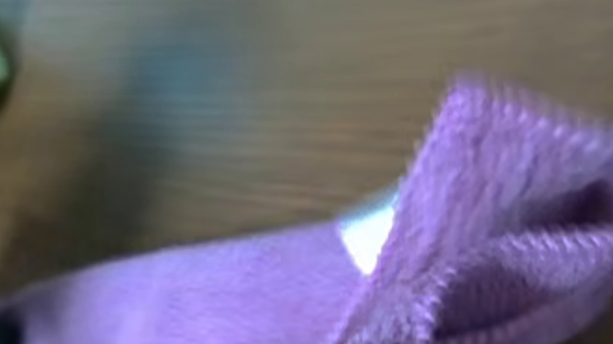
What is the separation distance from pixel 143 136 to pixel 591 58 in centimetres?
18.1

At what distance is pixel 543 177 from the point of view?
145 mm

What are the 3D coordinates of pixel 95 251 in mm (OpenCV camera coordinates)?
(-85, 32, 245)

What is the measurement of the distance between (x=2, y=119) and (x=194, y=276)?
204 mm

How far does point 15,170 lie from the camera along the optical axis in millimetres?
312

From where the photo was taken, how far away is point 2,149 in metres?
0.33

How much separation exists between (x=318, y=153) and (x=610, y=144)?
96 millimetres

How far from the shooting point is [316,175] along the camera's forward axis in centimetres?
20.4

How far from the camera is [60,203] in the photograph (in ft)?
0.90

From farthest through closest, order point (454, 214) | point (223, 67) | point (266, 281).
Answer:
point (223, 67)
point (266, 281)
point (454, 214)

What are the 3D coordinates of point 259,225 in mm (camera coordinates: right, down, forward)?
(-16, 19, 206)

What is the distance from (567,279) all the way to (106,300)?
0.518 ft

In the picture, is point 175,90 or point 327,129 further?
point 175,90

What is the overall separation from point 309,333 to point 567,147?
85 millimetres

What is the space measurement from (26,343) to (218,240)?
0.09 metres

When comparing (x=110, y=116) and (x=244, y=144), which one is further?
(x=110, y=116)

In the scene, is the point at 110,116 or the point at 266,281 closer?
the point at 266,281

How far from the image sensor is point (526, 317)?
13.3cm

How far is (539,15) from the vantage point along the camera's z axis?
7.42 inches

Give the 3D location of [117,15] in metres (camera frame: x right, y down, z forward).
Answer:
(-0.101, -0.083, 0.333)

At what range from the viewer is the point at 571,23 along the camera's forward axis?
181 mm

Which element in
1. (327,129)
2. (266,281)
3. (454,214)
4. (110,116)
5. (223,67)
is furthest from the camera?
(110,116)

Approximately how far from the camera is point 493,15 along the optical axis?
19.8cm
